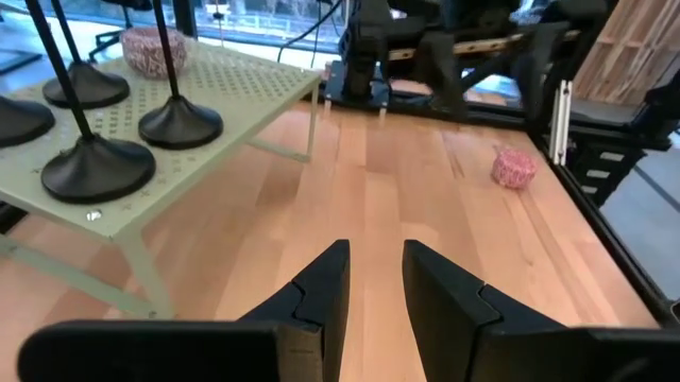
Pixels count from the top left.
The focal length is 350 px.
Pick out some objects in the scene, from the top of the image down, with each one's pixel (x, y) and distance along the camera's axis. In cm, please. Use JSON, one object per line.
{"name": "black round-base stand", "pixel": [94, 88], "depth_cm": 31.7}
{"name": "green perforated metal rack", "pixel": [249, 92], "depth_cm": 37.9}
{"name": "black round-base stand", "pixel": [21, 122], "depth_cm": 26.6}
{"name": "black round-base stand", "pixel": [179, 124], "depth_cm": 28.5}
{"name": "black round-base stand", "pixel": [98, 169], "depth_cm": 23.0}
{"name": "red and white bundle", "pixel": [511, 169], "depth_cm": 52.9}

